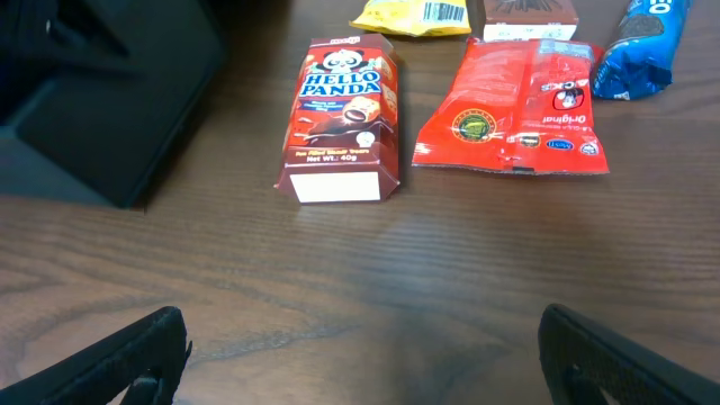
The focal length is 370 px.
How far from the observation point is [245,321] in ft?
0.683

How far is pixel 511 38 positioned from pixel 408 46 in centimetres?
9.0

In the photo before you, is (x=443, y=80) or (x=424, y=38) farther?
(x=424, y=38)

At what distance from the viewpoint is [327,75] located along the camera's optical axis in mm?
258

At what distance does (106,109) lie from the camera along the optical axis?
0.215 meters

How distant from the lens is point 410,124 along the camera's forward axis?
286mm

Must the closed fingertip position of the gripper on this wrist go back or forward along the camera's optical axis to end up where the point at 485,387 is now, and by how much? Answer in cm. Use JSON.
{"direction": "forward", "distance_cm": 8.4}

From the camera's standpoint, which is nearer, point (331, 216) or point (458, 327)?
point (458, 327)

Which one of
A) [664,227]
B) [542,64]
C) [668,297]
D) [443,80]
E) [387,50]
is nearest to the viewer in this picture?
[668,297]

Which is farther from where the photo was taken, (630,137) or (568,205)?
(630,137)

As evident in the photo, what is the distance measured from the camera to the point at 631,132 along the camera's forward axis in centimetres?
26.3

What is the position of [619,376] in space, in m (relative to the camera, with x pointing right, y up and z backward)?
(0.049, -0.033, -0.067)

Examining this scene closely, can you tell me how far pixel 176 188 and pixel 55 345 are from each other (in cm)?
11.8

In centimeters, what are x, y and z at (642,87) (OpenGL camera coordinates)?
(21.2, 8.4, -26.7)

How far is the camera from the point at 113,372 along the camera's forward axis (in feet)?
0.225

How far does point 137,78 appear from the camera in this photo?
0.232 m

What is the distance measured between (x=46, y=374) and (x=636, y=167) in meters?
0.309

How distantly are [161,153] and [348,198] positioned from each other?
14.1 cm

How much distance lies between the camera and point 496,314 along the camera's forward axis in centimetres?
19.9

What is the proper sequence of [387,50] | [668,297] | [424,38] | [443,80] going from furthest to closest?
[424,38]
[443,80]
[387,50]
[668,297]

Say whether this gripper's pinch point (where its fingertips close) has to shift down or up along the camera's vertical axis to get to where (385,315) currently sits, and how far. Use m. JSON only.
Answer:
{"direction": "down", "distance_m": 0.029}

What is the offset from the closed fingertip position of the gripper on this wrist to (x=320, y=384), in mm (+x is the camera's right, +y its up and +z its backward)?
(-19, -59, -91)

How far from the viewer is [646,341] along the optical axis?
185 mm

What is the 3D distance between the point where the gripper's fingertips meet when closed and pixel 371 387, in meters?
0.107

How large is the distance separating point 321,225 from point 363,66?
11.7cm

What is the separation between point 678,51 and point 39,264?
52.0 centimetres

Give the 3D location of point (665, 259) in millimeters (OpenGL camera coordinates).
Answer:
(178, -34, -208)
